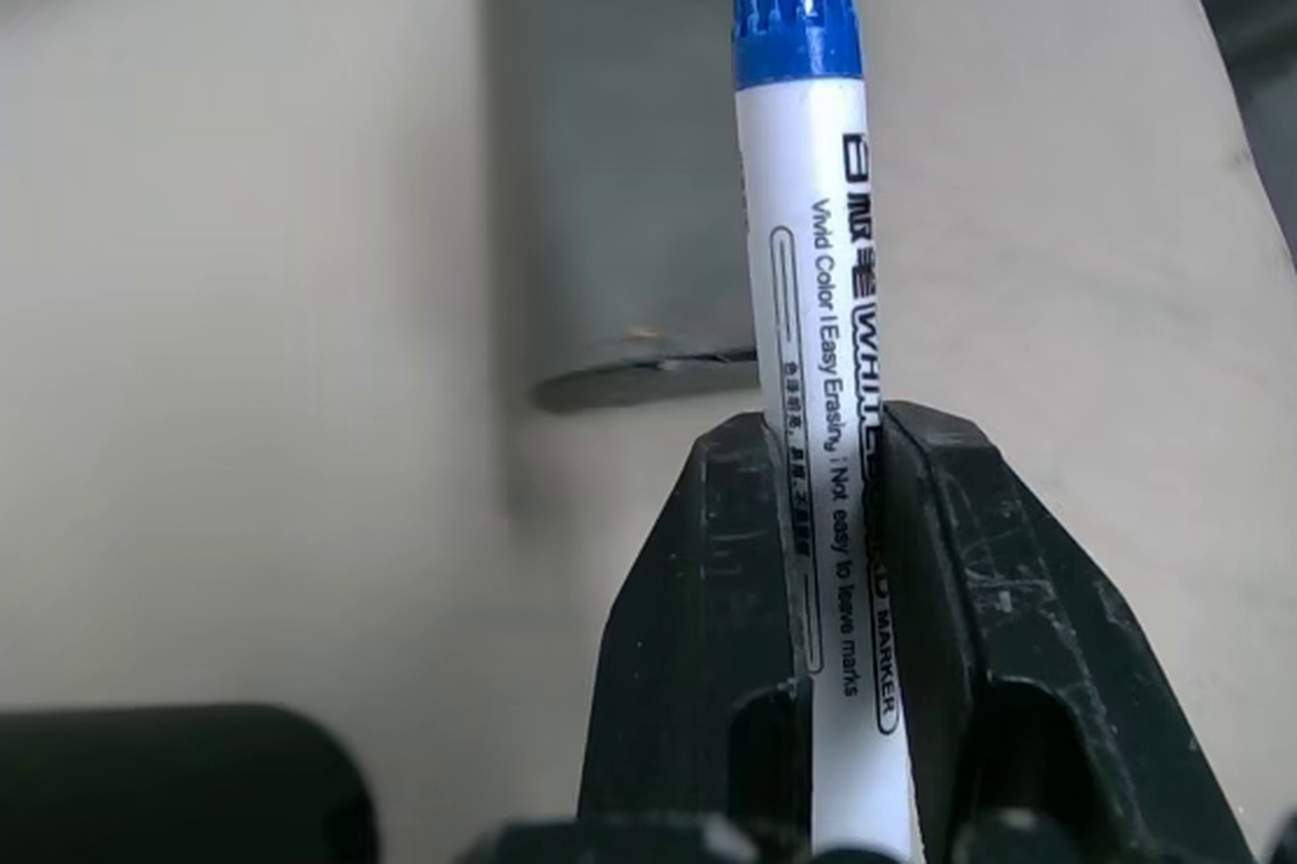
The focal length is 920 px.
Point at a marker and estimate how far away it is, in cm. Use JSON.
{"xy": [802, 89], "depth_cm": 9.3}
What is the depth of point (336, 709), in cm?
17.9
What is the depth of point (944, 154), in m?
0.20
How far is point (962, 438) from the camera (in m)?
0.09
